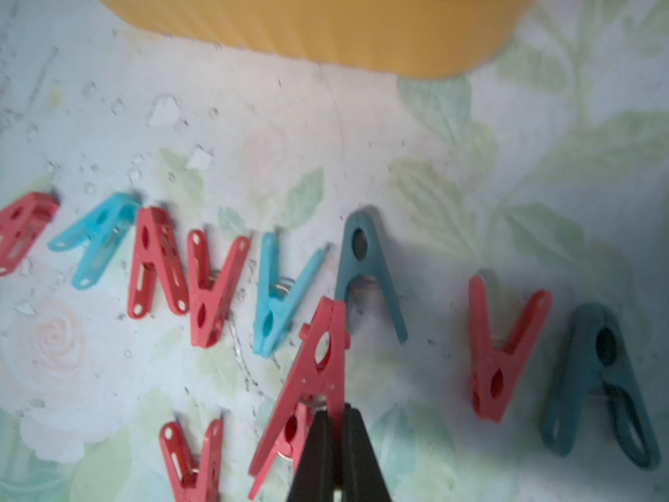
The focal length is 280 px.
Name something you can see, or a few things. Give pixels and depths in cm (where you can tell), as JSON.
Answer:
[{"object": "clothespins", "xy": [203, 295], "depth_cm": 14.0}, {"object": "red clothespin", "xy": [312, 369]}]

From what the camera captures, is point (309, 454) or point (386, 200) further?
point (386, 200)

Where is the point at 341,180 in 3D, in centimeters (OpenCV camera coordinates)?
(0.4, -3.3, 14.5)

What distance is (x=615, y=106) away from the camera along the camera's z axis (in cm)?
12.7

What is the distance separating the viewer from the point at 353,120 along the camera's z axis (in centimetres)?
14.6

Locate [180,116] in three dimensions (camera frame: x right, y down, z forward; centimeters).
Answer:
(-8.8, -7.2, 16.3)

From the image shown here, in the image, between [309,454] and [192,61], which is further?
[192,61]

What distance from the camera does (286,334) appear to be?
0.144 m

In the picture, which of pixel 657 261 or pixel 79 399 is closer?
pixel 657 261

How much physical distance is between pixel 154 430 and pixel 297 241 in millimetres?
128

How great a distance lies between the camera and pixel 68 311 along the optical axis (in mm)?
168

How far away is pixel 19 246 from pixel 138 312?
0.092 m

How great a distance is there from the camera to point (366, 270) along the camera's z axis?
12.5 centimetres

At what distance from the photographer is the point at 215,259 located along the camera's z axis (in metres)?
0.154

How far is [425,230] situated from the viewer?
0.448 ft

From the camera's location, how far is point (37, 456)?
16.5 cm

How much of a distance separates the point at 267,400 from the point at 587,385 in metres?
0.140

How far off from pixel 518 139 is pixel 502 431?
0.124 m
